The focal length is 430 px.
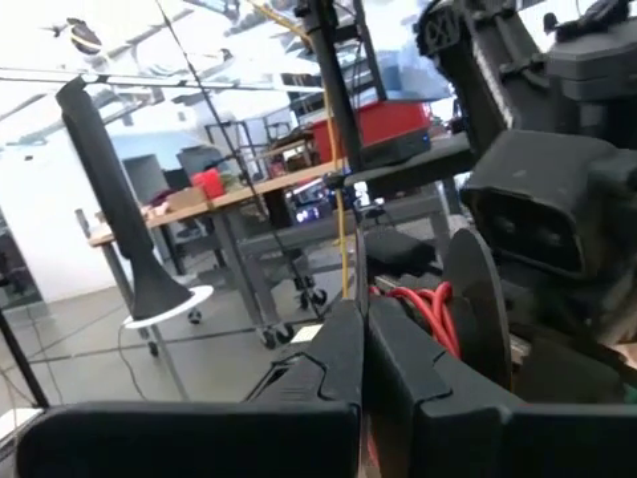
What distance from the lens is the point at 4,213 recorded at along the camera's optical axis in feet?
16.634

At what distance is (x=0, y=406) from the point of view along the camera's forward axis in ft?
8.807

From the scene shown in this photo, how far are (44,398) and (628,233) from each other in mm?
3074

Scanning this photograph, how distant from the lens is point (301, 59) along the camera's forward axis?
5.352 metres

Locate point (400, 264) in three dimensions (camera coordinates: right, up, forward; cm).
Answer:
(4.2, -1.3, 21.8)

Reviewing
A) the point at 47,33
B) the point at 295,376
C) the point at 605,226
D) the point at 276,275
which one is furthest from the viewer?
the point at 47,33

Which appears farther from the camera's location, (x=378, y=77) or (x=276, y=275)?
(x=276, y=275)

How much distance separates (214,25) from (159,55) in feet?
2.199

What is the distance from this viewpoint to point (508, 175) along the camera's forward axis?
16.5 cm

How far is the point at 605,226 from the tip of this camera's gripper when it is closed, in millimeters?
107

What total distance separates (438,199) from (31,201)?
5042 mm

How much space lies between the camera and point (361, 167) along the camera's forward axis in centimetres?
95.4

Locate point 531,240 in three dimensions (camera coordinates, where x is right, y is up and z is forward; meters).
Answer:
(0.087, -0.001, 0.173)

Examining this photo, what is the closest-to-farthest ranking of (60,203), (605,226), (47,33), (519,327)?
(605,226)
(519,327)
(47,33)
(60,203)

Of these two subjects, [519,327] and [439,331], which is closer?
[439,331]

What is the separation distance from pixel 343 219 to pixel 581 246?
3.031 ft

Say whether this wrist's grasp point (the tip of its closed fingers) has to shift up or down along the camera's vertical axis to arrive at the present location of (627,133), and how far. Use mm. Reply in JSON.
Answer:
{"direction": "up", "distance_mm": 66}

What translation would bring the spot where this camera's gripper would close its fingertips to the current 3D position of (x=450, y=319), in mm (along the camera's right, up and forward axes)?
(27, -3, 15)

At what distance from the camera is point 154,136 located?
5.156 m

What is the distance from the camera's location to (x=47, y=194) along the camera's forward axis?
514.4cm

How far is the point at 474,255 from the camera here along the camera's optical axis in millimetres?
124

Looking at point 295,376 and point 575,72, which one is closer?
point 295,376

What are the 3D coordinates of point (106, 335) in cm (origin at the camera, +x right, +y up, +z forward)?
(-189.5, -86.4, 385.4)

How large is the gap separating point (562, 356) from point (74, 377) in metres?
3.763

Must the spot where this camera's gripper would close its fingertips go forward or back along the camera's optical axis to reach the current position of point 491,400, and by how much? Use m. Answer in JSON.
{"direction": "back", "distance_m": 0.052}

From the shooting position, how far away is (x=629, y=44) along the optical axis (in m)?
0.170

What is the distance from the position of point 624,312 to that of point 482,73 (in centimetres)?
22.7
